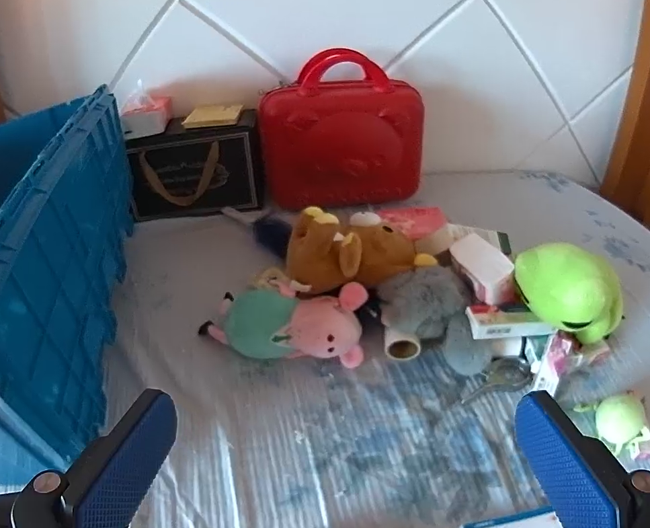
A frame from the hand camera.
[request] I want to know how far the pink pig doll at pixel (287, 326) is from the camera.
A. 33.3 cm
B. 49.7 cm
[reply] B
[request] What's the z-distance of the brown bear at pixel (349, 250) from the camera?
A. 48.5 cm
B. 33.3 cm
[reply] A
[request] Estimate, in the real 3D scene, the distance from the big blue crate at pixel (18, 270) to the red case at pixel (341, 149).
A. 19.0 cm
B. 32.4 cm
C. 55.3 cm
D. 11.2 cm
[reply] C
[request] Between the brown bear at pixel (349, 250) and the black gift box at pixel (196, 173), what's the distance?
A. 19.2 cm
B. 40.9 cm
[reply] B
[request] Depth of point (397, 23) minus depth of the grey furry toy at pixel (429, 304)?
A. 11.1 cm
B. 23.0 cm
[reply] B
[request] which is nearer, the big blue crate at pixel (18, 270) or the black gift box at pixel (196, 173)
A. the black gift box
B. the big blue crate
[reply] B
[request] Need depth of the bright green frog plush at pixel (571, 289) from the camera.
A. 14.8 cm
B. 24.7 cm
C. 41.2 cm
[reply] C
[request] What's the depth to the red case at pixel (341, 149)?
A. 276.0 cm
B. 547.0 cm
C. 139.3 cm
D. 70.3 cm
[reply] D
